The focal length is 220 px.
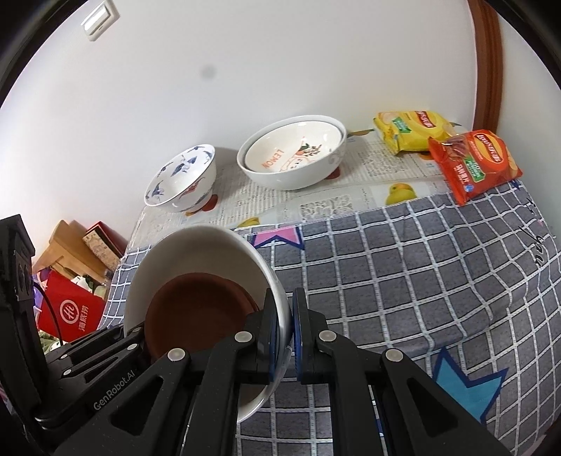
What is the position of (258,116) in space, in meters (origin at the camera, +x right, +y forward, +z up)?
(-0.056, 0.407, 0.261)

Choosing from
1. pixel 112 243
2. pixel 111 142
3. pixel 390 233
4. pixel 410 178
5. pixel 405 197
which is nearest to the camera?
pixel 390 233

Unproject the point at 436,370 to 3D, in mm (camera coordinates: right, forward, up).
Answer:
(159, 153, -137)

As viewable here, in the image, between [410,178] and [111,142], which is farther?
[111,142]

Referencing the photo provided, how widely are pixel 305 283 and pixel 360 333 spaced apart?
91mm

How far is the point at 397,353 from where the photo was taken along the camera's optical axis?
6.4cm

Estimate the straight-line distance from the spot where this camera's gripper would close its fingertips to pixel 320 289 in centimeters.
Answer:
13.2

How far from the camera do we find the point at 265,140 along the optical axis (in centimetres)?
40.9

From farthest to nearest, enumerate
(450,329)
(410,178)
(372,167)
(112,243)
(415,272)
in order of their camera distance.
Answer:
(112,243)
(372,167)
(410,178)
(415,272)
(450,329)

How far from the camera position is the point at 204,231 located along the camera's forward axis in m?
0.13

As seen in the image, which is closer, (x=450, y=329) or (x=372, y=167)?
(x=450, y=329)

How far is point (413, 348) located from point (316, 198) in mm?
249

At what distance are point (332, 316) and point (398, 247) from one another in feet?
0.40

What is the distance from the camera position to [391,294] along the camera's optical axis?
0.724 feet

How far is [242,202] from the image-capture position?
0.39m

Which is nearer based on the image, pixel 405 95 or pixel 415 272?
pixel 415 272

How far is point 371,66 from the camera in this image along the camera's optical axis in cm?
30.9

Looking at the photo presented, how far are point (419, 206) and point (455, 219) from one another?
6.0cm

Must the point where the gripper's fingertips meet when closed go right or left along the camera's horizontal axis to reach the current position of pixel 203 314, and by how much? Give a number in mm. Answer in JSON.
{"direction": "left", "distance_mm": 49}

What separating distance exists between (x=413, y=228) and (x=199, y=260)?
0.26 meters

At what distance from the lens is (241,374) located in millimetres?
65

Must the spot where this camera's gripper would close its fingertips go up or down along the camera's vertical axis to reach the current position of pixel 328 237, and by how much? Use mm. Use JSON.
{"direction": "up", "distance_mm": 39}

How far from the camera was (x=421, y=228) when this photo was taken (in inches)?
9.89

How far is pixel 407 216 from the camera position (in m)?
0.27

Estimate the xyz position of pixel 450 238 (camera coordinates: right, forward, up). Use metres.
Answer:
(0.222, 0.228, 0.001)

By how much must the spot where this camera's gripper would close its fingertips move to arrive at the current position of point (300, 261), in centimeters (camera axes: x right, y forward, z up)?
(1.9, 15.4, 0.8)

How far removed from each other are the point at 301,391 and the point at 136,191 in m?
0.64
